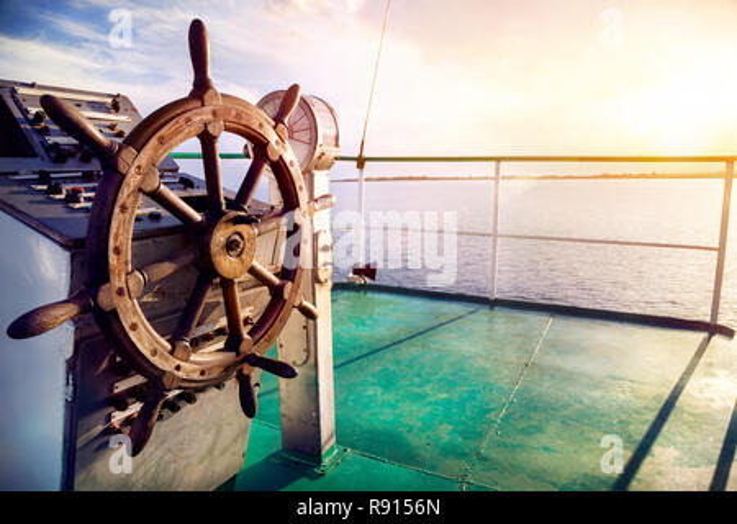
From the viewpoint of this photo, the wheel hub is 1.36 metres away.
Between the railing post @ (721, 244) and the ship's wooden wheel, the one more in the foreground is the ship's wooden wheel.
Measured from the camera, the surface at (313, 356) sits behind the surface at (45, 405) by 0.68 metres.
